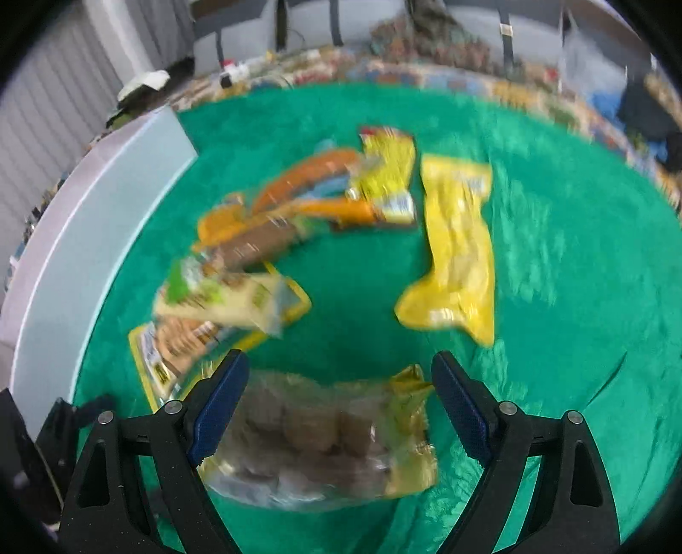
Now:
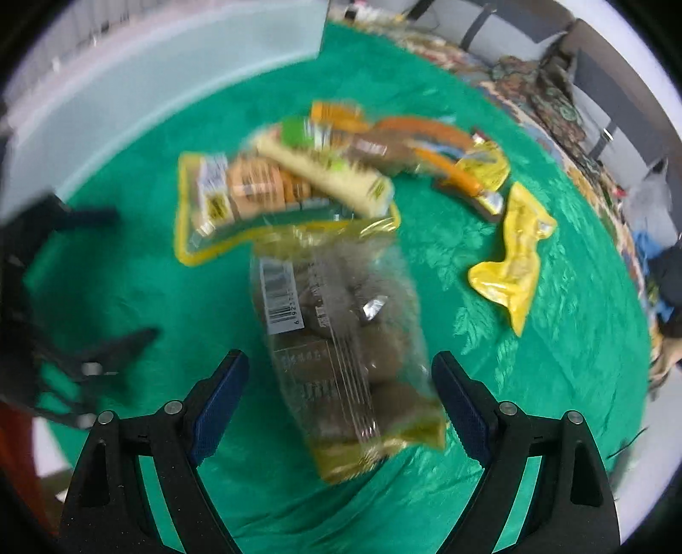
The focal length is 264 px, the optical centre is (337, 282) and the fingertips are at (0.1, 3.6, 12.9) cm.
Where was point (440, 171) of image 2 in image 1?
[329, 216]
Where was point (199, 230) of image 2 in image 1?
[161, 397]
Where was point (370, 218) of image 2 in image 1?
[263, 329]
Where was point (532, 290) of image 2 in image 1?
[491, 273]
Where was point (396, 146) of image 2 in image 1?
[262, 234]
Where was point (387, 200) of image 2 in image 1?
[277, 295]
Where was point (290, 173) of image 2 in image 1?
[192, 320]
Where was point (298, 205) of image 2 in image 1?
[215, 341]
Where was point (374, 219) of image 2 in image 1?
[267, 328]
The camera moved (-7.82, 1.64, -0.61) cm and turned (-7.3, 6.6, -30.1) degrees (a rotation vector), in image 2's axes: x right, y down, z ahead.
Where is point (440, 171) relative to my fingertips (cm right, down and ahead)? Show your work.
Match in image 1: (329, 216)
Lens distortion: too large to triangulate
Depth ≈ 18.3 cm
Right of the camera ≈ 8.1 cm
Down from the camera ≈ -8.8 cm
From the fingertips = (right, down, depth) - fingertips = (8.1, -8.8, 18.3) - (0.1, 3.6, 12.9) = (8.0, -12.4, 5.4) cm
Is that point where the fingertips would close? no
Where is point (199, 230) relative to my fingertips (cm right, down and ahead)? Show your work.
Match in image 1: (161, 397)
Lens distortion: too large to triangulate
Depth ≈ 13.4 cm
Right of the camera ≈ -7.9 cm
Down from the camera ≈ -3.0 cm
From the fingertips = (right, down, depth) - fingertips = (-7.9, -3.0, 13.4) - (0.1, 3.6, 12.9) = (-8.0, -6.6, 0.5) cm
Is that point where the fingertips would close? no
